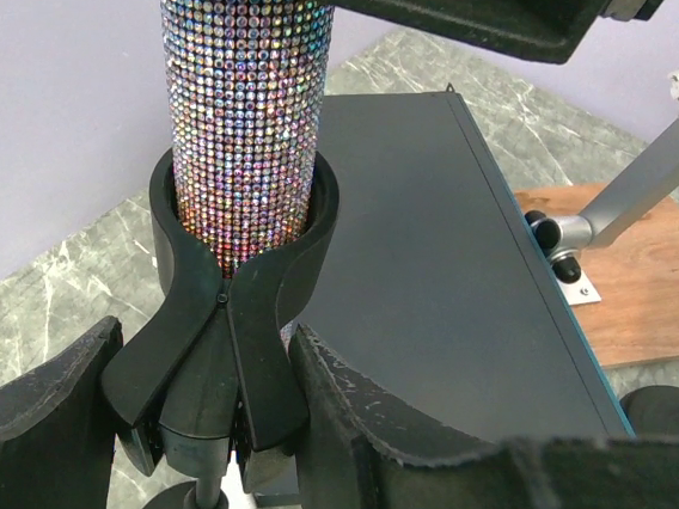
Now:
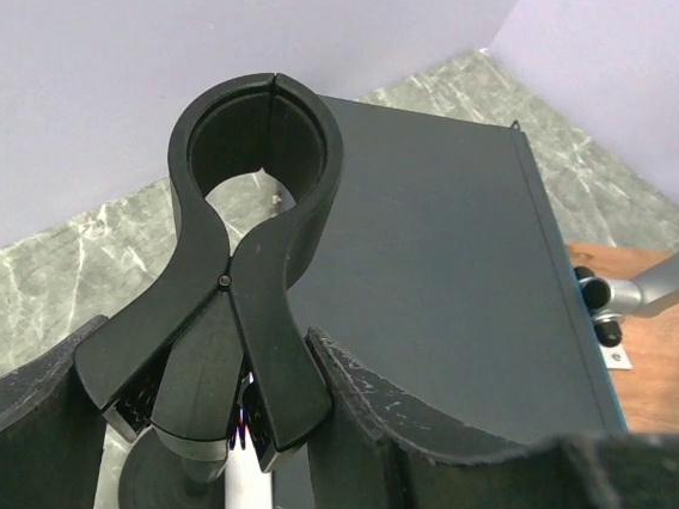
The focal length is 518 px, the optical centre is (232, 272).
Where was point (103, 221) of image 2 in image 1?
[65, 256]
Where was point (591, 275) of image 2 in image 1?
[541, 217]
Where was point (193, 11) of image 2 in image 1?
[103, 44]
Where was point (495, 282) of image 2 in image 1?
[447, 242]
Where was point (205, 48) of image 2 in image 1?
[125, 76]
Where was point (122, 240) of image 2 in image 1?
[85, 270]
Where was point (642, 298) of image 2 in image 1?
[592, 229]
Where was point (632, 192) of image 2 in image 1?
[583, 130]
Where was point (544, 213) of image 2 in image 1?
[488, 166]
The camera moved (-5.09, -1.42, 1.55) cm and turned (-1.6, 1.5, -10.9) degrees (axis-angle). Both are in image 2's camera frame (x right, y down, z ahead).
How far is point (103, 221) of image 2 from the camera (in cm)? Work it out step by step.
Match in image 1: (65, 256)
Lens distortion: small
Corrected for the turn = (65, 256) rotated by (1.6, -1.5, 10.9) degrees = (57, 208)
Disparity in x = 57 - 103 = -46 px
Pixels from centre = 57 - 232 = -175 px
Depth = (focal length · move right - pixels from centre · move ahead) / disparity = (518 · (-5.09) - (-175) · 1.55) / (-46) = (-2636.62 - (-271.25)) / (-46) = -2365.37 / (-46) = 51.4 cm
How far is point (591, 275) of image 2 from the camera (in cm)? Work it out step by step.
Match in image 1: (541, 217)
Lens distortion: small
Corrected for the turn = (541, 217) rotated by (1.6, -1.5, 10.9) degrees = (530, 261)
Disparity in x = 530 - 591 = -61 px
Pixels from centre = 530 - 232 = 298 px
Depth = (focal length · move right - pixels from centre · move ahead) / disparity = (518 · (-5.09) - 298 · 1.55) / (-61) = (-2636.62 - 461.9) / (-61) = -3098.52 / (-61) = 50.8 cm
